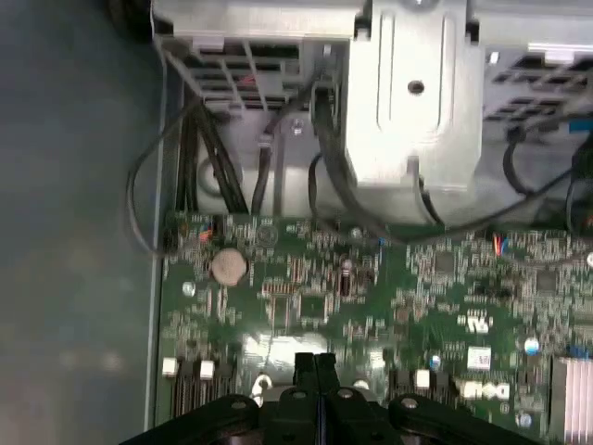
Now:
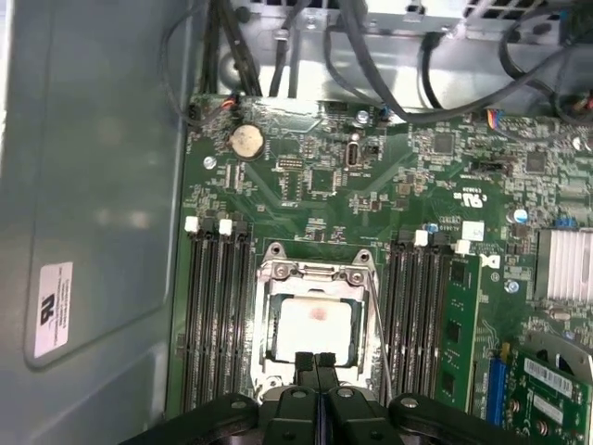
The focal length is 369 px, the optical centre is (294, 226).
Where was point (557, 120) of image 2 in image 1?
[569, 233]
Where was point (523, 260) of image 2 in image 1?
[535, 390]
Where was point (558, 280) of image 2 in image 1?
[576, 412]
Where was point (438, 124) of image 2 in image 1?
[439, 242]
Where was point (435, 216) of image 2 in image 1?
[436, 343]
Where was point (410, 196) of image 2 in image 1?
[409, 321]
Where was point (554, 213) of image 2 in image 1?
[568, 337]
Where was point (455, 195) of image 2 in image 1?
[459, 318]
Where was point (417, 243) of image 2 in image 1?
[418, 384]
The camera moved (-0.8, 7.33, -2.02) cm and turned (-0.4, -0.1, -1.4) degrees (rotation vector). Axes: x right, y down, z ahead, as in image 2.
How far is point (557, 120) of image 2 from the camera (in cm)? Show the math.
Match in image 1: (569, 233)
Lens distortion: small
Without the rotation = (569, 233) rotated by (0.4, 0.1, 1.4) degrees = (570, 237)
Shift in y = 237 − 120 = 117 px
Pixels from centre = 237 − 226 = 11 px
Depth = (focal length × move down − pixels from centre × move ahead) / shift = (369 × 7.33 − 11 × (-2.02)) / 117 = (2704.77 − (-22.22)) / 117 = 2726.99 / 117 = 23.3 cm
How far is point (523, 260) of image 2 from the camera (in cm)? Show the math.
Match in image 1: (535, 390)
Lens distortion: small
Without the rotation = (535, 390) rotated by (0.4, 0.1, 1.4) degrees = (531, 393)
Shift in y = 393 − 260 = 133 px
Pixels from centre = 393 − 226 = 167 px
Depth = (focal length × move down − pixels from centre × move ahead) / shift = (369 × 7.33 − 167 × (-2.02)) / 133 = (2704.77 − (-337.34)) / 133 = 3042.11 / 133 = 22.9 cm
